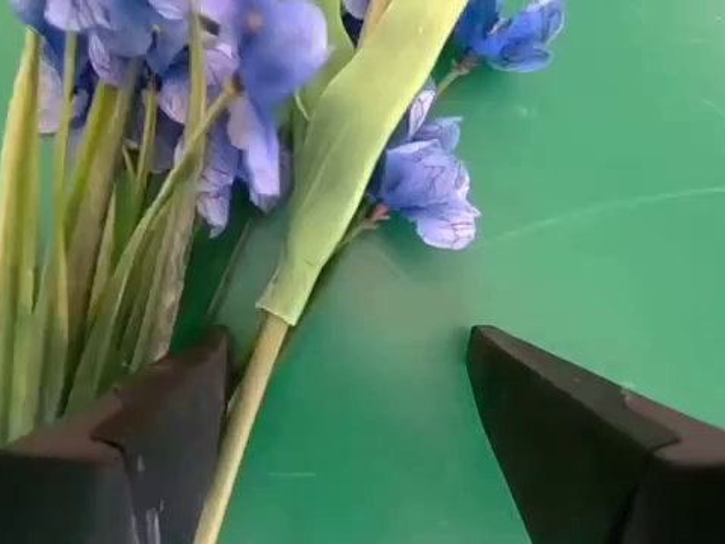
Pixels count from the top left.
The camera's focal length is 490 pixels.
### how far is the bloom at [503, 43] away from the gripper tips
About 0.081 m

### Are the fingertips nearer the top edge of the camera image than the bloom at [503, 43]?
No

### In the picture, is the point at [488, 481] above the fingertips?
No

